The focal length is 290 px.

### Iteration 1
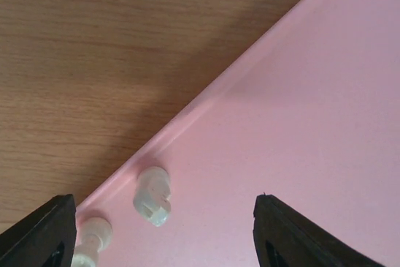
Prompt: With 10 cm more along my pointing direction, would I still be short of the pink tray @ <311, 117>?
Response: no

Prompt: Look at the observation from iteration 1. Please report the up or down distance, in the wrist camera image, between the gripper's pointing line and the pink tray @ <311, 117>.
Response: 0.7 cm up


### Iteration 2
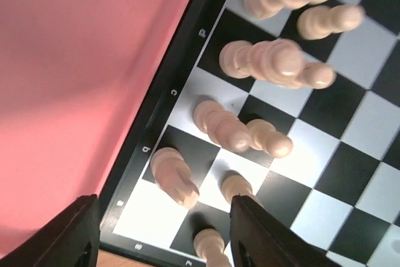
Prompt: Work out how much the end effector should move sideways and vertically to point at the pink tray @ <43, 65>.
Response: 6.1 cm to the left, then 3.2 cm up

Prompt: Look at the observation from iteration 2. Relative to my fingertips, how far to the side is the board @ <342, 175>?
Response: 10.3 cm to the right

